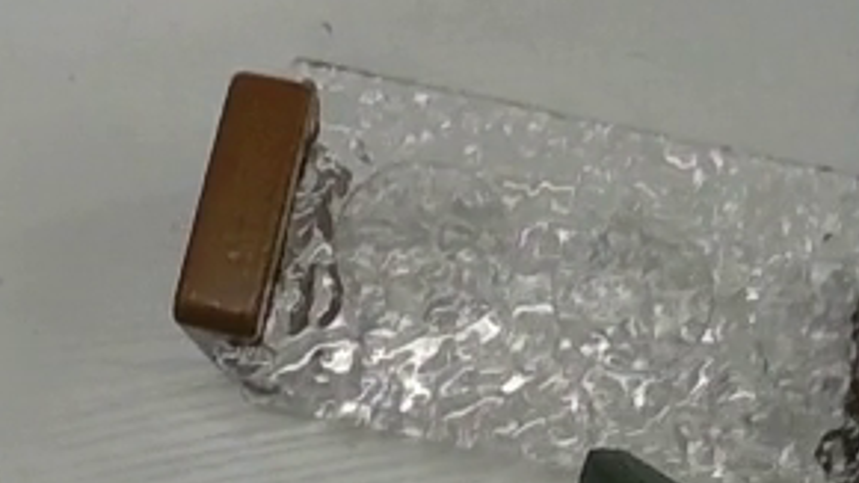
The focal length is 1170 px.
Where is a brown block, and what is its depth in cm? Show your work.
Location: (268, 128)
Opposite edges: (212, 337), (279, 79)
Size in the image = √((279 − 212)² + (337 − 79)²) = 267 px
Physical size ≈ 5.9 cm
Distance = focal length × physical size / size in the image = 1170 × 5.9 / 267 = 25.9 cm
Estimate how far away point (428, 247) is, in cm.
26.4
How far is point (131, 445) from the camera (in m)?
0.32
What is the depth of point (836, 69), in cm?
33.2
